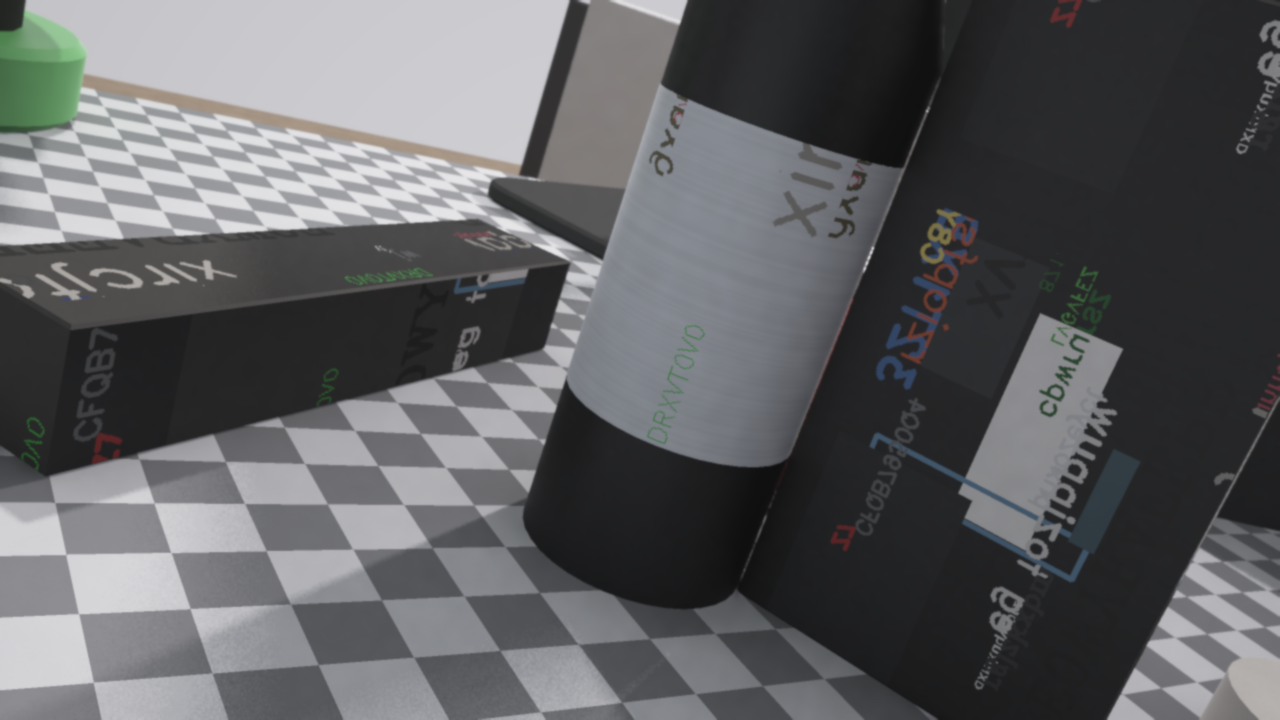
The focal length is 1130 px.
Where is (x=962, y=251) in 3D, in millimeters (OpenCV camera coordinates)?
(72, -24, 252)

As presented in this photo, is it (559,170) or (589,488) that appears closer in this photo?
(589,488)

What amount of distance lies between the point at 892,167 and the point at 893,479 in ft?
0.238

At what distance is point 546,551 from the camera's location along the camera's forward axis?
278 millimetres

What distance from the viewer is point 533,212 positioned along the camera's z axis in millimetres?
603

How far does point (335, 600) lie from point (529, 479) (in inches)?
3.52

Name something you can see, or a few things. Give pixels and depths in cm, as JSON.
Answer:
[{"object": "box", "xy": [249, 327], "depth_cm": 27.6}]

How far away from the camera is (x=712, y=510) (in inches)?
10.48

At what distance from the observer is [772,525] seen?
0.934 ft

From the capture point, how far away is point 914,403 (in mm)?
261

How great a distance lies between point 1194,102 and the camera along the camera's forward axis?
0.224 meters

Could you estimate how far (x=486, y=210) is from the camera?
0.600m

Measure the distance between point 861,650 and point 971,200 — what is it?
11.0cm

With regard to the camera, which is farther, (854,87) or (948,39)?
(948,39)

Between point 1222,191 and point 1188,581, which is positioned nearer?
point 1222,191

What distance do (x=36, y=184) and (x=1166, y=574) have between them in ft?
1.279

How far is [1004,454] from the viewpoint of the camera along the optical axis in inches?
9.87

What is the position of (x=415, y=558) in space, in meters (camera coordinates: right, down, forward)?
(-0.051, 0.045, 0.259)
